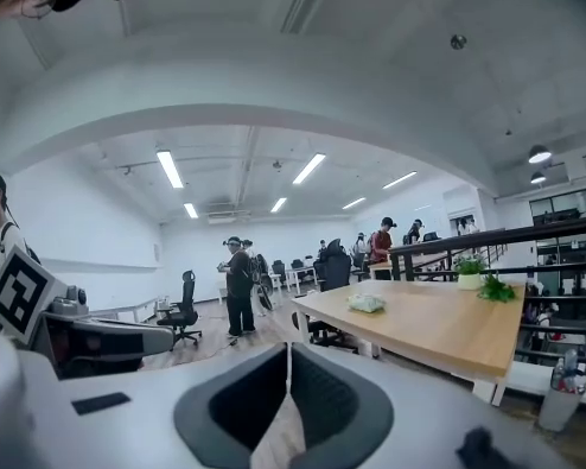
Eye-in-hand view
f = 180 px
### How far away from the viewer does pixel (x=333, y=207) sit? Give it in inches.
261.9 inches

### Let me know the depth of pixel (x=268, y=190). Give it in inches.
234.7 inches

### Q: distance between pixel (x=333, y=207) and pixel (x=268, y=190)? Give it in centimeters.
247.6 centimeters

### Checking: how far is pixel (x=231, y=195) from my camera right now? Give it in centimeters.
561.5 centimeters

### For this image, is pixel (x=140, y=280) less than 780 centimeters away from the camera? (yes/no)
Yes

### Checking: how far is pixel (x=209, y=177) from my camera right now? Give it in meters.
4.312 meters

